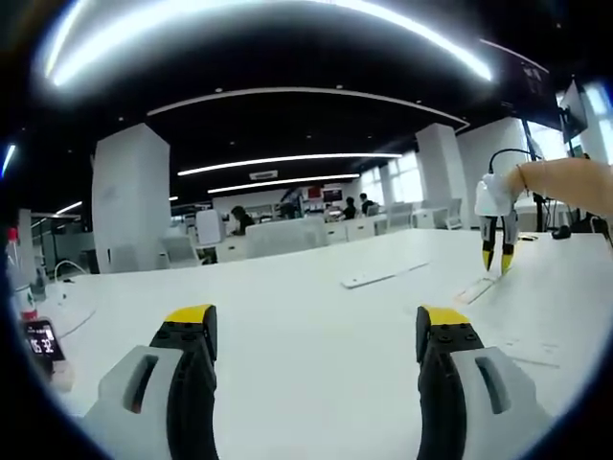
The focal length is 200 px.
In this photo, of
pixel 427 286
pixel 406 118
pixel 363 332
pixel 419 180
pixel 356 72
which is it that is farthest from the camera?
pixel 419 180

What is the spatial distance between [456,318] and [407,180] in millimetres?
5697

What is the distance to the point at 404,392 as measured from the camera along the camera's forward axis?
14.5 cm

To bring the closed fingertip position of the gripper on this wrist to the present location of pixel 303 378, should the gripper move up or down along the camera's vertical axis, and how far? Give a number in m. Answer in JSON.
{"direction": "down", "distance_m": 0.134}

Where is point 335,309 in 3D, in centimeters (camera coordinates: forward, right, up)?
(41.3, 4.6, -16.9)

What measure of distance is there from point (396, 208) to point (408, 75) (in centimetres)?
216.0

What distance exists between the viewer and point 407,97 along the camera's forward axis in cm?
269.9

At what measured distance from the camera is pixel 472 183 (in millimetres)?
3737

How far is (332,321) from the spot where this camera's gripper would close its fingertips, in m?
0.26

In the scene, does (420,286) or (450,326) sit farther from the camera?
(420,286)

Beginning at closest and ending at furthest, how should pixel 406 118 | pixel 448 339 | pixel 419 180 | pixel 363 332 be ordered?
pixel 448 339 < pixel 363 332 < pixel 406 118 < pixel 419 180

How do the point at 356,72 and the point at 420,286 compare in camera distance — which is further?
the point at 356,72

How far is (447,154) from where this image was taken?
136.16 inches

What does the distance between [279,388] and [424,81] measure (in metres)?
3.70

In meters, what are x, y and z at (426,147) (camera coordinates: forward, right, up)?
(3.855, 2.570, 1.901)

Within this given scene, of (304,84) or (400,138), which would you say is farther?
(400,138)

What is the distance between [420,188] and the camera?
4723 millimetres

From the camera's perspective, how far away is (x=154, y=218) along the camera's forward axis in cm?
247.6

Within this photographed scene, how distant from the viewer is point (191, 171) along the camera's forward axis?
4.21 meters

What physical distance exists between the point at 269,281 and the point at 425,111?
4255 mm

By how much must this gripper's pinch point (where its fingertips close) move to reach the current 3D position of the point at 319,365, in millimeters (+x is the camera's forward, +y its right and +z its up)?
(104, 10, -129)

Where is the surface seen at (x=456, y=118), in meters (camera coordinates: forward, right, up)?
(3.061, 3.048, 2.399)

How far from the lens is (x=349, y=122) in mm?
3618

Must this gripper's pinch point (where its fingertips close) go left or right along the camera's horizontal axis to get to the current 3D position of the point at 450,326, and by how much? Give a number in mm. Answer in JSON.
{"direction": "right", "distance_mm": 72}

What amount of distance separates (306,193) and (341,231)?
8.130 ft

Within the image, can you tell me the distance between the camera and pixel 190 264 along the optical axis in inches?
91.31

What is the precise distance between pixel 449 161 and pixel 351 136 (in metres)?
2.28
